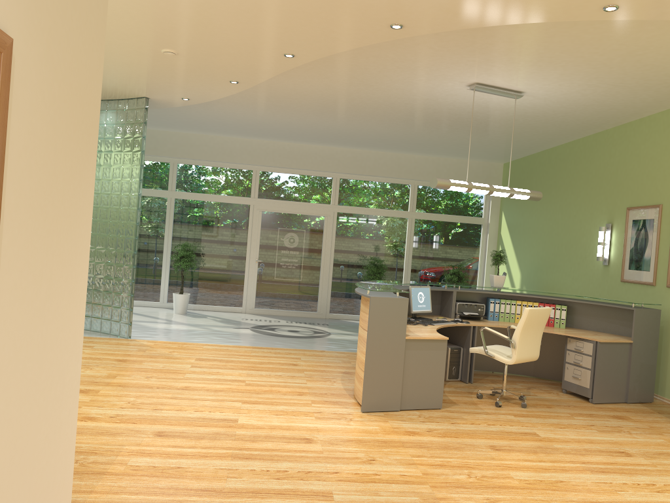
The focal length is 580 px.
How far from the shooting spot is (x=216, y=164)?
1166 centimetres

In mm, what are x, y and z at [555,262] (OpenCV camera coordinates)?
(3661, 190, 9647)

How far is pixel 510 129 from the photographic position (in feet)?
29.2

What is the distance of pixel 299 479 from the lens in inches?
147

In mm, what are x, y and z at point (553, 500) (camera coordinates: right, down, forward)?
(1403, 1596, 3721)

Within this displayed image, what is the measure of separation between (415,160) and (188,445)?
8.89m

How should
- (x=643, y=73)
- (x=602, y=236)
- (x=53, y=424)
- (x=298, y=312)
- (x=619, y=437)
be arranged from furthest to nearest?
(x=298, y=312) > (x=602, y=236) > (x=643, y=73) > (x=619, y=437) > (x=53, y=424)

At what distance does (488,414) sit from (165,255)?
7834 mm

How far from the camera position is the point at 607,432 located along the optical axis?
17.5ft

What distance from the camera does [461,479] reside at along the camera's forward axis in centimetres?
395

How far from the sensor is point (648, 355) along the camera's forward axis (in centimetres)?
662

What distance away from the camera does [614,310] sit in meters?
7.03

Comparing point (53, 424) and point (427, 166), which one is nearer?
point (53, 424)

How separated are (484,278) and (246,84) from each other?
7.22 m

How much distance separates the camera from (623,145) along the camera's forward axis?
7971 mm

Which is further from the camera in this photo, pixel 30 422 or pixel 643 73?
pixel 643 73

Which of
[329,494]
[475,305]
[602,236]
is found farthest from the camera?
[602,236]

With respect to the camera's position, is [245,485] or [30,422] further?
[245,485]

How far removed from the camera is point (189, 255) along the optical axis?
1097 centimetres

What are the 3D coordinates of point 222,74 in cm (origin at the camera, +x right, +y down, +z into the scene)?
(-128, -201, 658)

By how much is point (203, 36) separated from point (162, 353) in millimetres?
3878

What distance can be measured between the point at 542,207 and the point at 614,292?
2.70 metres

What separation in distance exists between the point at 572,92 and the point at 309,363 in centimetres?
453
